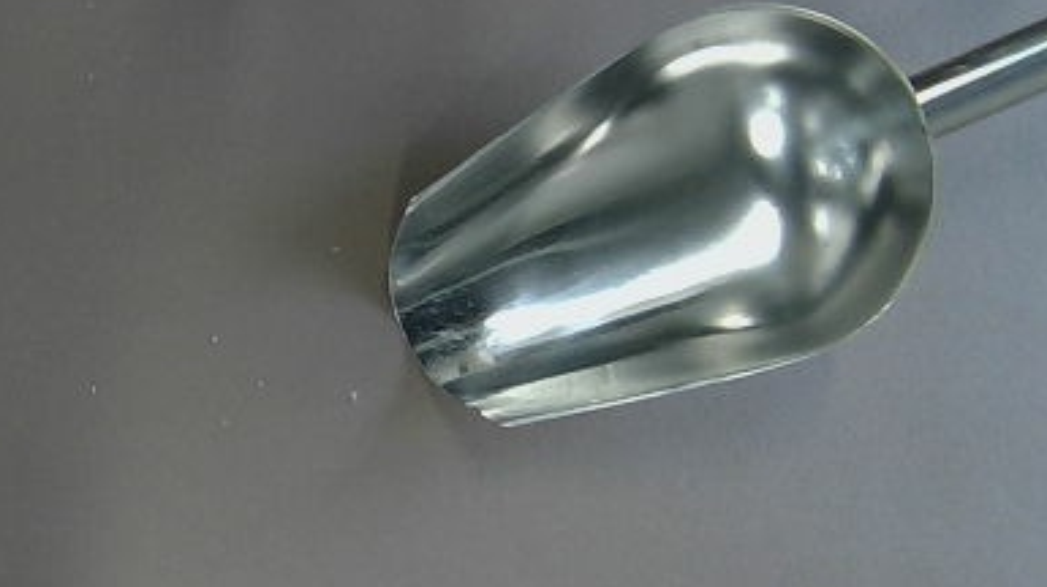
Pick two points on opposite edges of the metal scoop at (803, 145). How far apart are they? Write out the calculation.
True size ~ 9.2 cm
Edges: (729, 9), (888, 300)
Size in the image = sqrt((888 - 729)**2 + (300 - 9)**2) = 332 px
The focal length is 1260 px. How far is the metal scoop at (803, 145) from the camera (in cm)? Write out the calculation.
Depth = focal length * true size / size in the image = 1260 * 9.2 / 332 = 34.9 cm
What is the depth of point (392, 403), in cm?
37.0
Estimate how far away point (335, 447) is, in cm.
36.8
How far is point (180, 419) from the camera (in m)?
0.36
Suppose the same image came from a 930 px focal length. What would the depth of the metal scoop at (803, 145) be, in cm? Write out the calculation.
Depth = focal length * true size / size in the image = 930 * 9.2 / 332 = 25.8 cm
